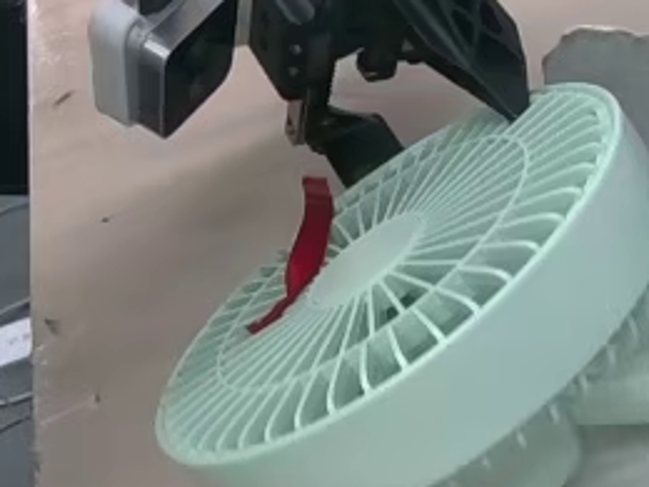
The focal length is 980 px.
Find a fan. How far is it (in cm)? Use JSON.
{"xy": [487, 280], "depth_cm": 20.2}
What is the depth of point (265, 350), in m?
0.260
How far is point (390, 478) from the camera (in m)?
0.201
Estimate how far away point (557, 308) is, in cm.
19.5
